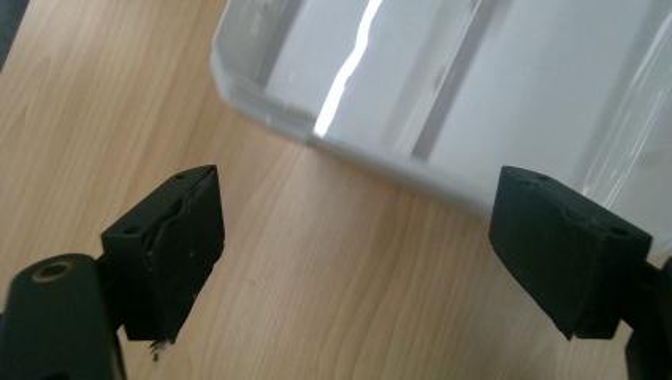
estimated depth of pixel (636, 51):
9.2 inches.
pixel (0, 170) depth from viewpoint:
11.7 inches.
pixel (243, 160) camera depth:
10.6 inches.
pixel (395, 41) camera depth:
10.1 inches.
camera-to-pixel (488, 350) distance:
9.3 inches.
